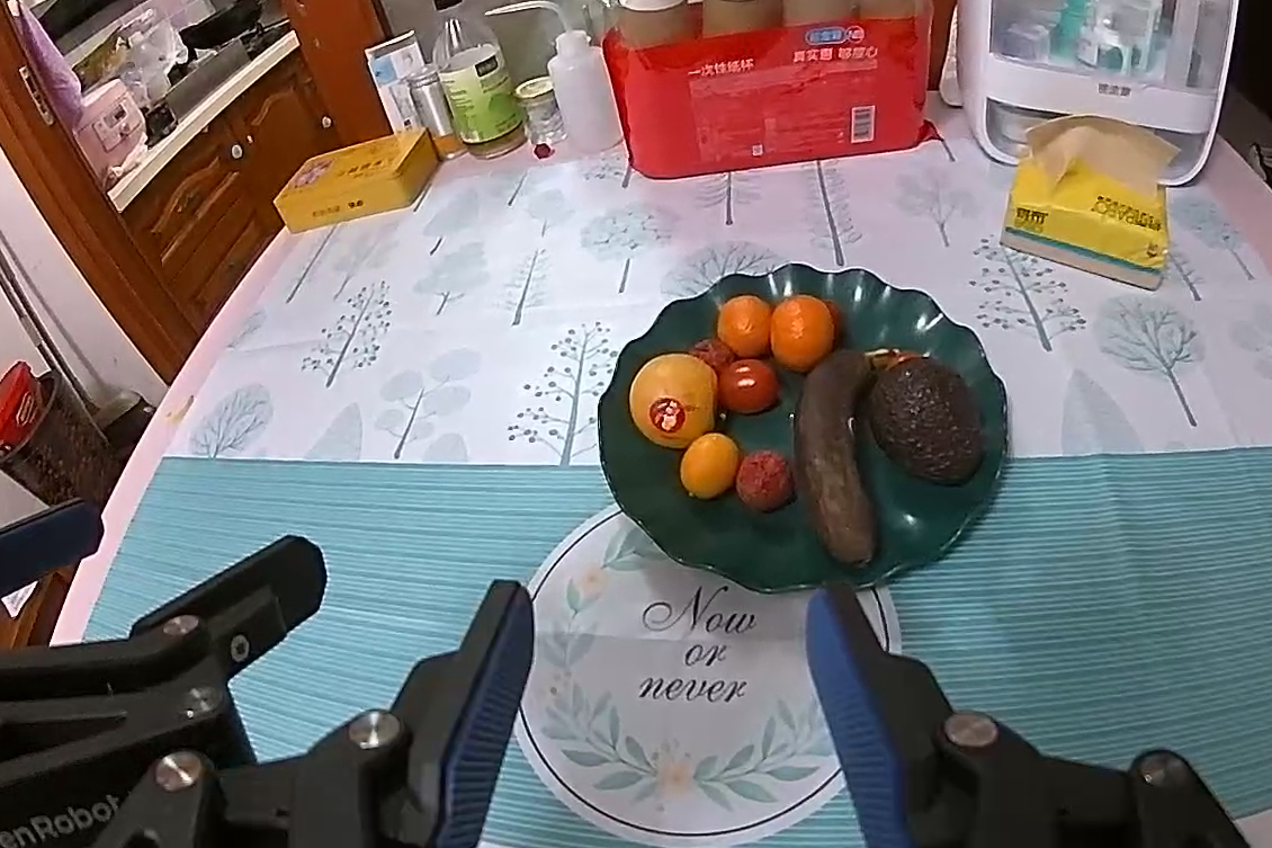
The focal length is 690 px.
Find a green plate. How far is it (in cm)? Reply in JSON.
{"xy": [769, 554], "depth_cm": 35.4}
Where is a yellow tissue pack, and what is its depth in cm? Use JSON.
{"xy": [1089, 198], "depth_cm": 43.3}
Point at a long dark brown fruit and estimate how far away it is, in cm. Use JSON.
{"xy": [825, 467], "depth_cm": 35.1}
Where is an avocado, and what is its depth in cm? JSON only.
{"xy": [920, 407], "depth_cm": 34.6}
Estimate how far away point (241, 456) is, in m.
0.488
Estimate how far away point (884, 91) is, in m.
0.547
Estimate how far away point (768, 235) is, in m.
0.546
